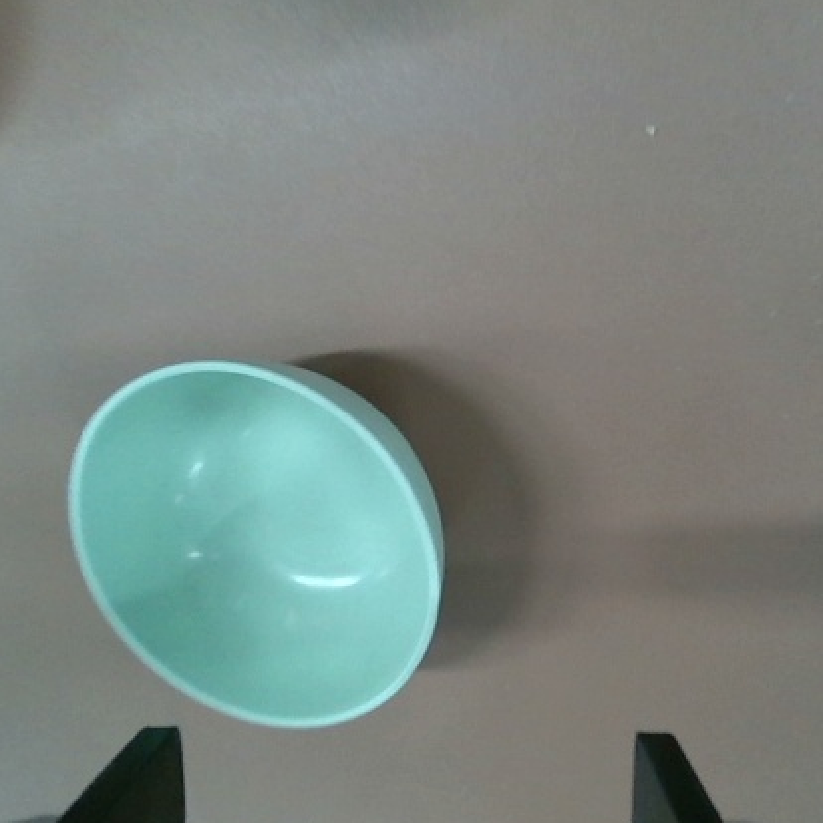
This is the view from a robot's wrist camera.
Straight-line range from the fingertips to the green bowl at (253, 543): one hundred seventy-four millimetres.
